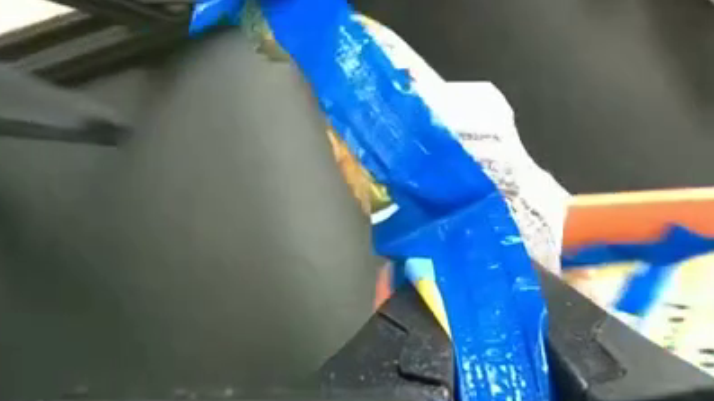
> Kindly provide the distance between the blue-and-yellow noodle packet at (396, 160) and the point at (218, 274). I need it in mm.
Approximately 271 millimeters.
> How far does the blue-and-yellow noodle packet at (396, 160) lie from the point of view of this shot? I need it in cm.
Estimated at 8.6 centimeters.
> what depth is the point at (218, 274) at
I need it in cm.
The depth is 34.0 centimeters.
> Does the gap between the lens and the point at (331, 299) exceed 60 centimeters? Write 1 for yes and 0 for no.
0
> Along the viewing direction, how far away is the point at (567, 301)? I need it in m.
The depth is 0.078 meters.
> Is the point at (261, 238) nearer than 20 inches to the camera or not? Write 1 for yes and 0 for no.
1
